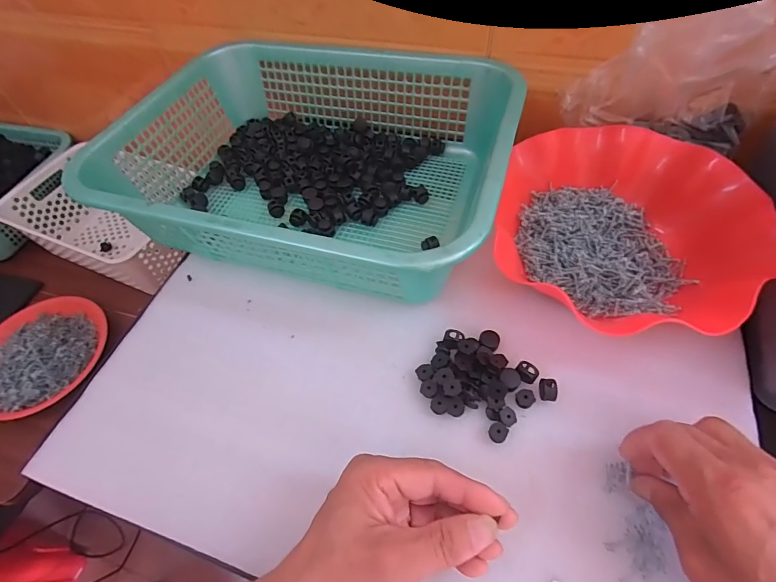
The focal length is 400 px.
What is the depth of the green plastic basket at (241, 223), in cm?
42.3
